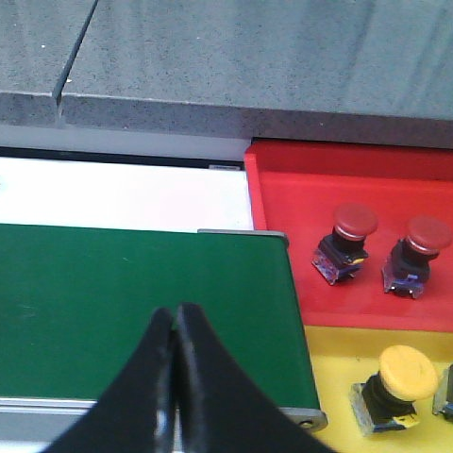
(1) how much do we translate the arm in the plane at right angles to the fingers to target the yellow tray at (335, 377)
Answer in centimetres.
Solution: 13.0 cm right and 18.9 cm down
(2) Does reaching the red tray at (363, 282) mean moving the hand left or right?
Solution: right
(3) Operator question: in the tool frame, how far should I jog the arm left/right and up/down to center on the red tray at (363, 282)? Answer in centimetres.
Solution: 18.1 cm right and 14.9 cm down
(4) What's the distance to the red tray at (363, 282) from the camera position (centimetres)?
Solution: ~45.3 cm
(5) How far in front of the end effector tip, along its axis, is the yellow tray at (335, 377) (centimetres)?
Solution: ~21.8 cm
